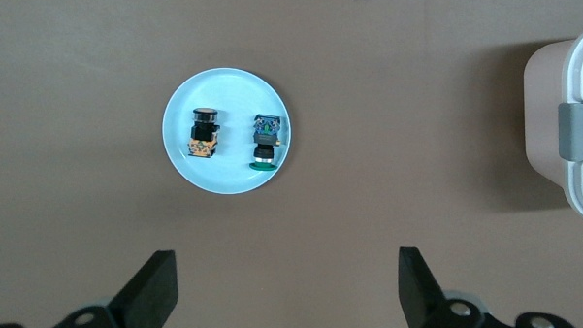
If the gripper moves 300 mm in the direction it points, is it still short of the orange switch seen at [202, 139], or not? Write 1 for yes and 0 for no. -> 1
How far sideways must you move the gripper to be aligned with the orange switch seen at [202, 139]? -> 0.146 m to the left
